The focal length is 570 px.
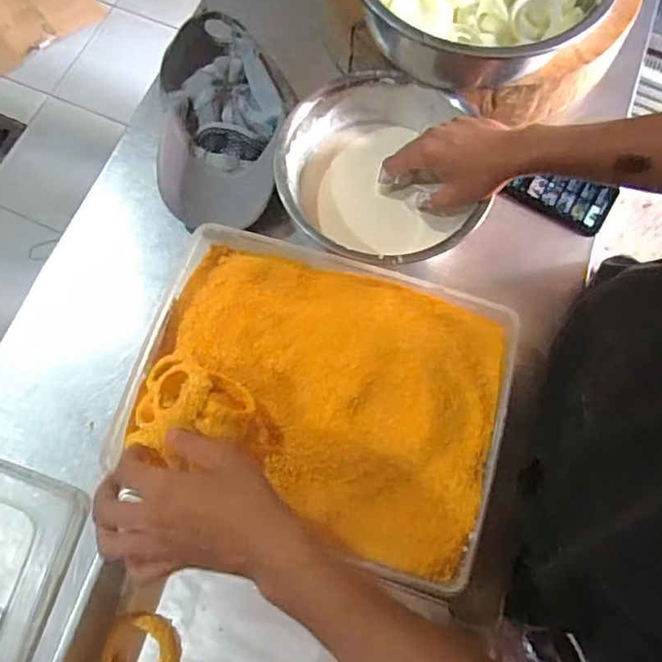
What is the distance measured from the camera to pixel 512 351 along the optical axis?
1.990 ft

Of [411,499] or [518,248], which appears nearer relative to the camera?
[411,499]

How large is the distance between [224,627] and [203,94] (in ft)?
1.946

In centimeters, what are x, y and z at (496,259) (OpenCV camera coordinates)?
(20.0, -8.9, 70.1)

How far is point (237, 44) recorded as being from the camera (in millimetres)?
695

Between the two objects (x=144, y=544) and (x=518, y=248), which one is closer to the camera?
(x=144, y=544)

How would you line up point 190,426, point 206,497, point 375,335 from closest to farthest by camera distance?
point 206,497
point 190,426
point 375,335

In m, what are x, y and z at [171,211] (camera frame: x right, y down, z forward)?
(-0.190, -0.143, 0.664)

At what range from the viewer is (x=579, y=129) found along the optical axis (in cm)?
53.9

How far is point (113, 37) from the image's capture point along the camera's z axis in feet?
5.844

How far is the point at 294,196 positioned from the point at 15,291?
1.287 m

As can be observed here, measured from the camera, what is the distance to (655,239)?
1145 millimetres

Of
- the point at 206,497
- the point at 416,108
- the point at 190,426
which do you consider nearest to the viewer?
the point at 206,497

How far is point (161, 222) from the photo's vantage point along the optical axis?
0.664 meters

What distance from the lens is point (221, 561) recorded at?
422 mm

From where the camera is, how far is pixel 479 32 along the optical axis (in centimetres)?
61.6

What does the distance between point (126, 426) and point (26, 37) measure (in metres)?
1.767

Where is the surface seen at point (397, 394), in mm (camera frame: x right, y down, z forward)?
(65, 62, 575)

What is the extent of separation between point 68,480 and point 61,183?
137.3cm

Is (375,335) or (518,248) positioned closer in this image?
(375,335)

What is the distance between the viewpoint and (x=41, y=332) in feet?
2.093

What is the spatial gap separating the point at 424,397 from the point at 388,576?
6.44 inches

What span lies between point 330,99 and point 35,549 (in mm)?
571
